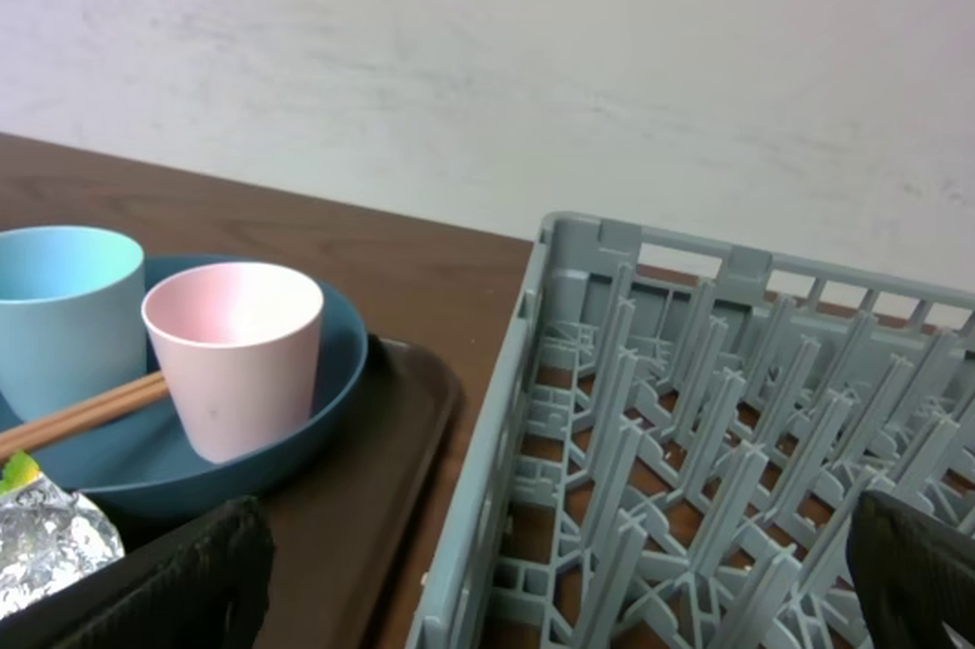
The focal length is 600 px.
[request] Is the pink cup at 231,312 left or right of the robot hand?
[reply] That's left.
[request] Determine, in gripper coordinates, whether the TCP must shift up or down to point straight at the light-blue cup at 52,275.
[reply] The gripper should go down.
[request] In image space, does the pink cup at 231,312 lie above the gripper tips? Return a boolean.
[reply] True.
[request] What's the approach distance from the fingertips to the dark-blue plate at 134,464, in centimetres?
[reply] About 15.8 cm, forward only.
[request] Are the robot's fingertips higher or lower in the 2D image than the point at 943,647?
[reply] The robot's fingertips are higher in the 2D image.
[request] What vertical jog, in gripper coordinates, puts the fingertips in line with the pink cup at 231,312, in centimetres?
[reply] It's 4.7 cm down in the gripper's frame.
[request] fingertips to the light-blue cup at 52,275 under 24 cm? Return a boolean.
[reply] false
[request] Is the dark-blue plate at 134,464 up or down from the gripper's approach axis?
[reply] Move down.
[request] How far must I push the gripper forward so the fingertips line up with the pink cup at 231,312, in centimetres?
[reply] 20.5 cm or so.
